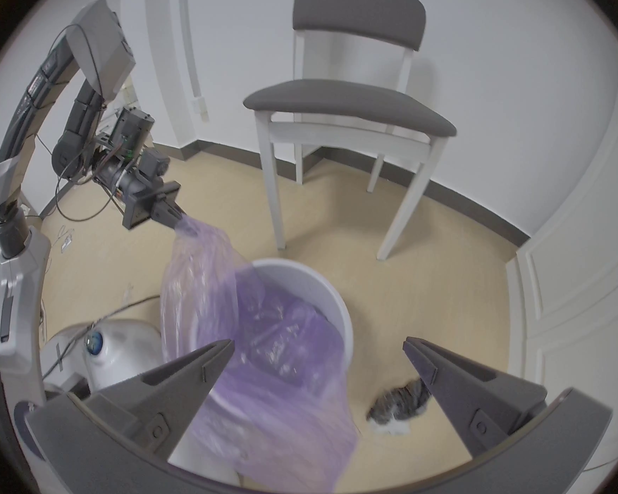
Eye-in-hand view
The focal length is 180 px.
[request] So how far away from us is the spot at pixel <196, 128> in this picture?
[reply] About 93.3cm.
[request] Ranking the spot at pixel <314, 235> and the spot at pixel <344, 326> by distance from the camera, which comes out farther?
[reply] The spot at pixel <314, 235> sits farther back.
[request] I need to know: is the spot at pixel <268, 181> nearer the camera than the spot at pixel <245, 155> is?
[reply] Yes
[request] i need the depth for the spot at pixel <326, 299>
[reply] Estimated at 28.0cm.
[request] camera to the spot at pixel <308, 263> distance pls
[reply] 57.4cm, roughly.
